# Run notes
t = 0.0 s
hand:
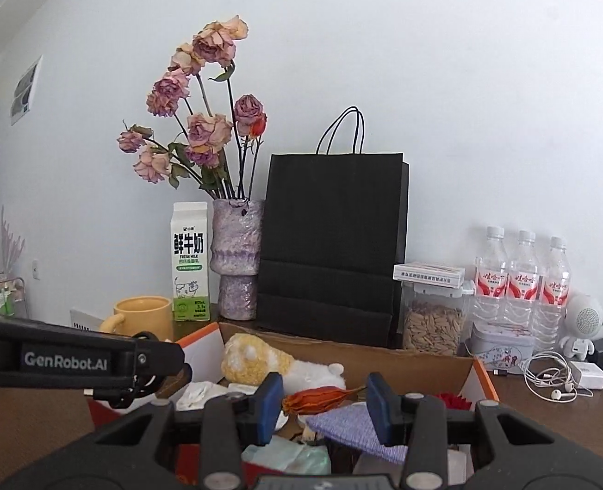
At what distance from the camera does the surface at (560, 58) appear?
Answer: 0.473 metres
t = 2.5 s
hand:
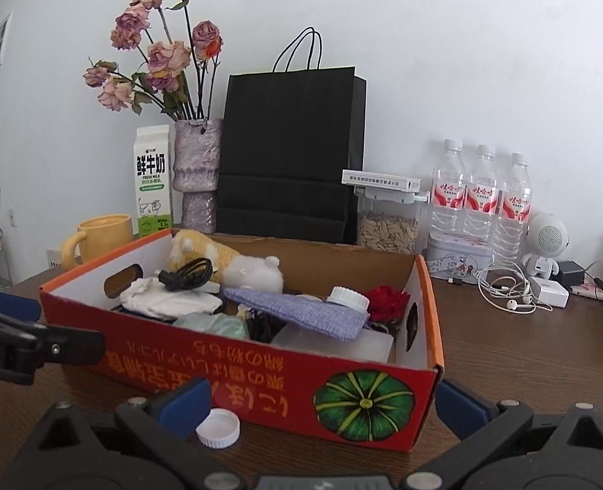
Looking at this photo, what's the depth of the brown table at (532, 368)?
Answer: 0.271 metres
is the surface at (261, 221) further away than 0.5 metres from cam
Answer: yes
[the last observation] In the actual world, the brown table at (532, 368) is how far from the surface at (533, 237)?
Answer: 0.325 metres
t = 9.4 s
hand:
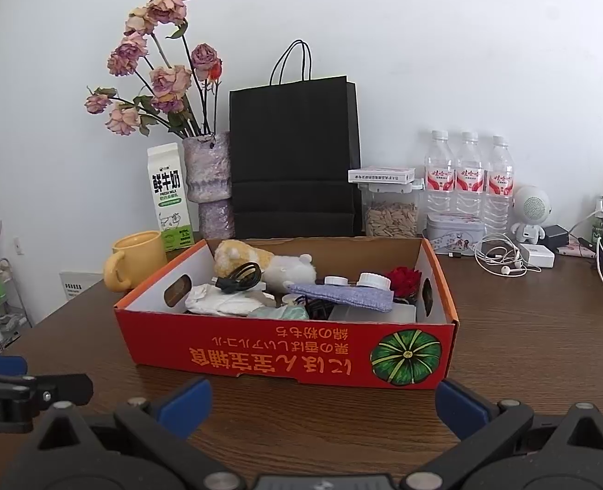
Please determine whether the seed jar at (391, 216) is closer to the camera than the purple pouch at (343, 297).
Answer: no
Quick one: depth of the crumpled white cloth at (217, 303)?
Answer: 0.358 metres
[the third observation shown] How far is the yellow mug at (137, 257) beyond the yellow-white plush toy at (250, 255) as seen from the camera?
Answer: 0.096 metres
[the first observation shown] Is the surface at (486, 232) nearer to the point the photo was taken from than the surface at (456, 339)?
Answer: no
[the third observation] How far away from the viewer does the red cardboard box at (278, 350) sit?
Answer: 0.281 metres
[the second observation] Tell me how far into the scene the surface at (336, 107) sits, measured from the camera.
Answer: 0.528 metres
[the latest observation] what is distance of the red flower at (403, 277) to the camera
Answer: 0.413 metres
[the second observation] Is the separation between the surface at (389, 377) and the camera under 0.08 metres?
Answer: no
